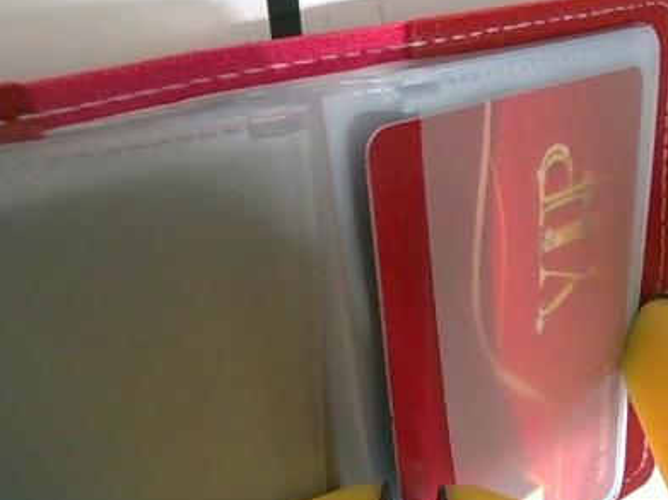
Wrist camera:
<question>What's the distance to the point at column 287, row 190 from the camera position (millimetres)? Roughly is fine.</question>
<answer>74 millimetres.</answer>
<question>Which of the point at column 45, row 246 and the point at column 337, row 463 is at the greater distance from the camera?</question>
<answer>The point at column 337, row 463.</answer>
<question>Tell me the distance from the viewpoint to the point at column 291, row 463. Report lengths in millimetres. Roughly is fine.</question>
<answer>83 millimetres.</answer>
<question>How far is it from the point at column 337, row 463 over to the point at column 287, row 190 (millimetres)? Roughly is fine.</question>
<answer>37 millimetres.</answer>
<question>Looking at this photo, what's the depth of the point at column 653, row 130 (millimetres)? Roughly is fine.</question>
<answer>108 millimetres.</answer>
